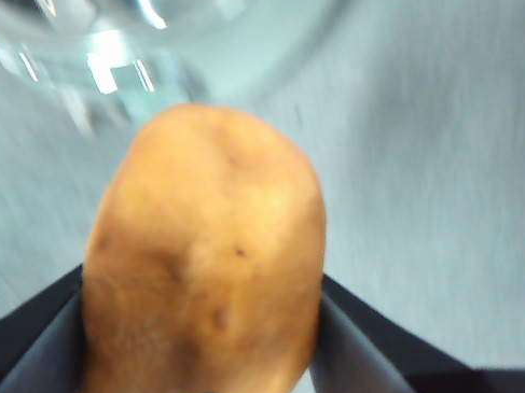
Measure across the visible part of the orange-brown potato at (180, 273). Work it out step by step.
Actual size: about 5.0 cm
Edges: (83, 267), (320, 283)
Size in pixels = sqrt((320 - 83)^2 + (283 - 267)^2) = 238 px
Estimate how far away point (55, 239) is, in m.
0.366
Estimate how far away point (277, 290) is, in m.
0.091
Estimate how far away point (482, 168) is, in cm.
30.7
